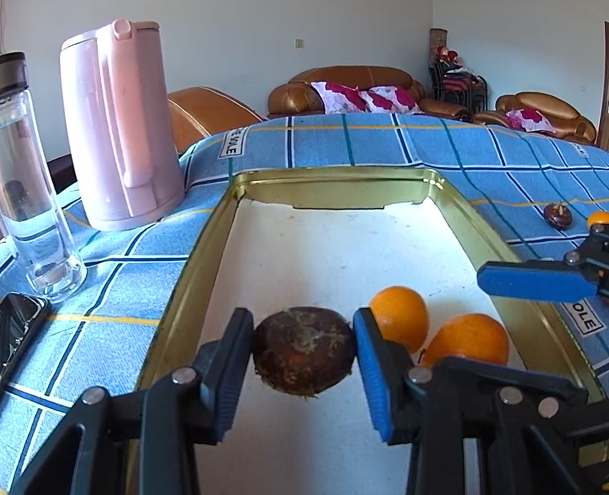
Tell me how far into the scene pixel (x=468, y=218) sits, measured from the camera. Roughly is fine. 22 centimetres.
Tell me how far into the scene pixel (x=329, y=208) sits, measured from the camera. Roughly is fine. 31 centimetres.
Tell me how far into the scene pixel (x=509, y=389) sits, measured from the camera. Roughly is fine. 7 centimetres.
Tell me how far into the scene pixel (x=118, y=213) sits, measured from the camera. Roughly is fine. 30 centimetres.
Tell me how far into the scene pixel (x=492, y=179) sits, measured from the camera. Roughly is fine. 36 centimetres.
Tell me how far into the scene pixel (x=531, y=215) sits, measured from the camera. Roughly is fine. 30 centimetres.
